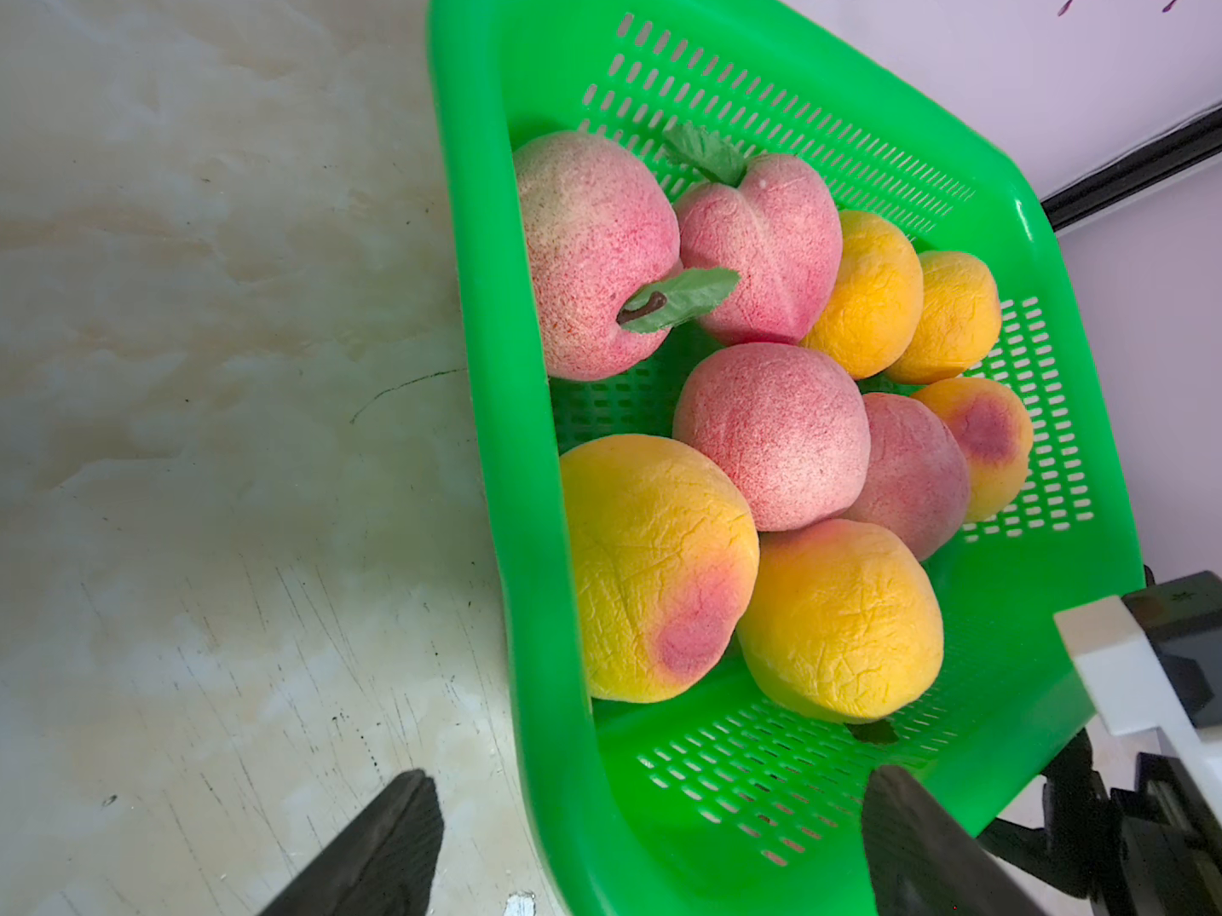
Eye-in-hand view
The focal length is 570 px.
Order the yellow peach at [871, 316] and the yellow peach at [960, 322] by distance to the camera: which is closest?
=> the yellow peach at [871, 316]
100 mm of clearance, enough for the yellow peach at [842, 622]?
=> yep
